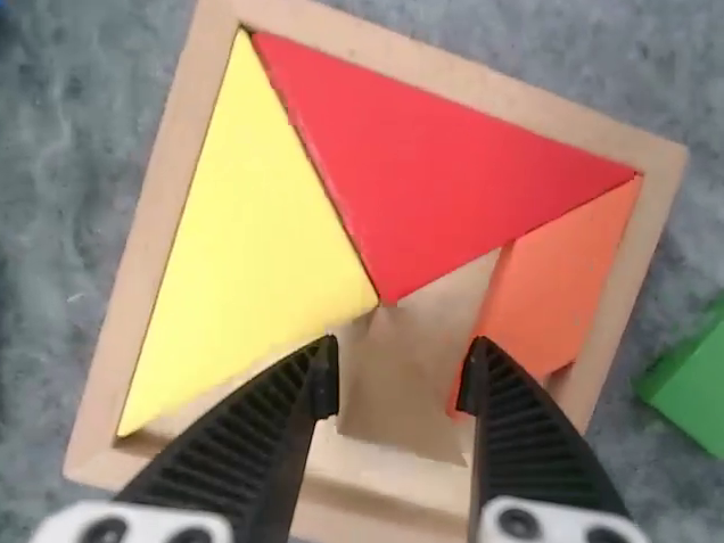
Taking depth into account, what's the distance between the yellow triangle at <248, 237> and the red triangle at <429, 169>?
That's roughly 1.8 inches.

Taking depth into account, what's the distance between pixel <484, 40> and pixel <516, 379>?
That's roughly 3.4 inches.

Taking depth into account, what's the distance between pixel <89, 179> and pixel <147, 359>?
That's roughly 1.8 inches.

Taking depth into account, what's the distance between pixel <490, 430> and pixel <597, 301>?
That's roughly 2.3 inches.

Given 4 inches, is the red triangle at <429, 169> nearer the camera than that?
No

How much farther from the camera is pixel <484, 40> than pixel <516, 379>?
0.9 inches.

